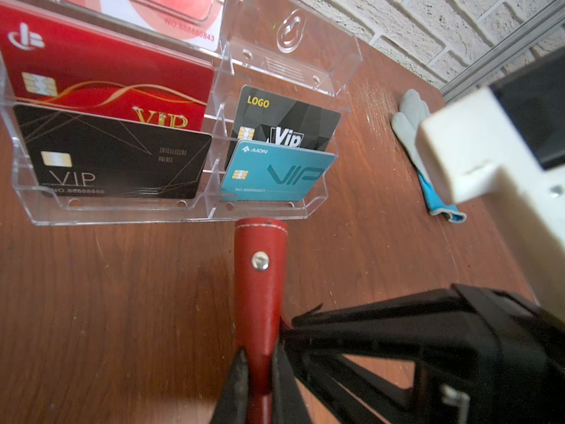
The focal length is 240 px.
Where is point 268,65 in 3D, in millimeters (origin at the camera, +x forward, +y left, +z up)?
(166, 11, 94)

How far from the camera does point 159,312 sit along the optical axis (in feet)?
0.438

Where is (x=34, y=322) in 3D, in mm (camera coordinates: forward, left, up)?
(103, 123, -51)

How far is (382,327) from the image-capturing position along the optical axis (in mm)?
96

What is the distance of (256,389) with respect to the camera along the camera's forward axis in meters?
0.077

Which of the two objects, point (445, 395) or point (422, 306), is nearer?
point (445, 395)

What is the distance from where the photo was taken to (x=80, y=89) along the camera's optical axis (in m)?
0.106

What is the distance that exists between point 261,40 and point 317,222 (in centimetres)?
14.9

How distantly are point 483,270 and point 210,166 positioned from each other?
0.466 m

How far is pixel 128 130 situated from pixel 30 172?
0.061 m

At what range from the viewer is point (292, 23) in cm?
16.6

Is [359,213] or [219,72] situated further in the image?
[359,213]

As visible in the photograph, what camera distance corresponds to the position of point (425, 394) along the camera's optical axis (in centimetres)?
8.7

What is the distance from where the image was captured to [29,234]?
0.373 feet

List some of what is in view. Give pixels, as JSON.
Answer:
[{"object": "clear acrylic tiered stand", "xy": [165, 215]}]

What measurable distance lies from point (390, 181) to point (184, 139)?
0.984ft

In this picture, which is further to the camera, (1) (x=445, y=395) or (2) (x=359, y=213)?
(2) (x=359, y=213)

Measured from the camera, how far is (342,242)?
0.816 feet
